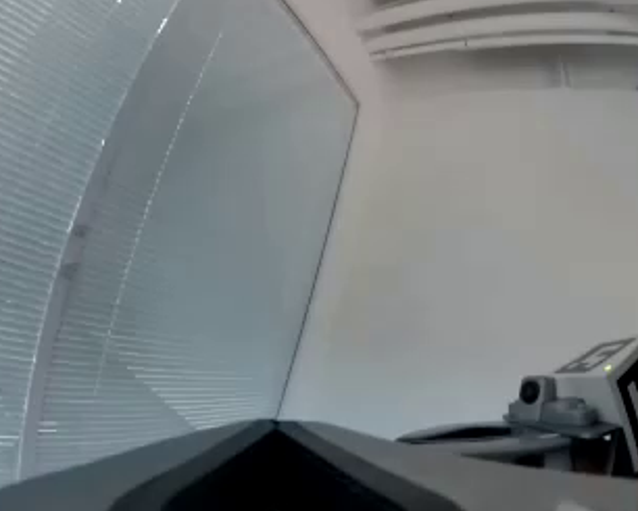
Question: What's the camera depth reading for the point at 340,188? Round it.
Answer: Around 165 cm.

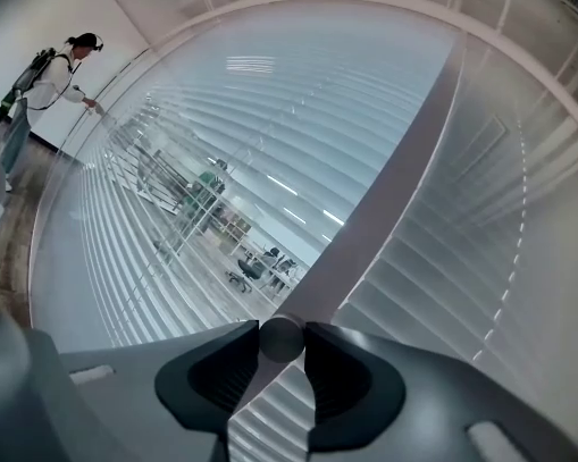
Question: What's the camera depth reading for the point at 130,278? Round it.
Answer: Around 20 cm.

